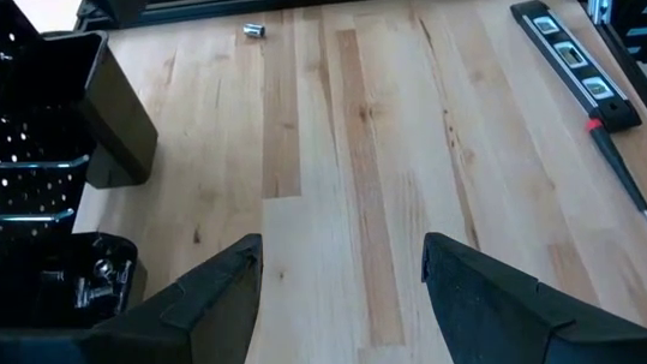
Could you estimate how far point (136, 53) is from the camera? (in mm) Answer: 567 millimeters
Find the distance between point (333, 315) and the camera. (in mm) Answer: 362 millimeters
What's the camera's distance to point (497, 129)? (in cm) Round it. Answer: 45 centimeters
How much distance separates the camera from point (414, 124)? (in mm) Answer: 466 millimeters
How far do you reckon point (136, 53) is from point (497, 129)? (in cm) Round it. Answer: 51 centimeters
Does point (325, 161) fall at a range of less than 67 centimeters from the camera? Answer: yes
